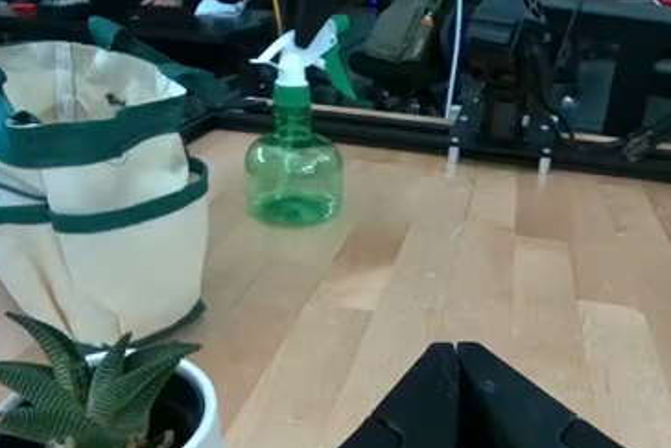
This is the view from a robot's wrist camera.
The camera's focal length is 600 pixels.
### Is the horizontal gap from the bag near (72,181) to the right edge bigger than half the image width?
yes

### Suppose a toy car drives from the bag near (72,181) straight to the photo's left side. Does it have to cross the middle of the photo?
no

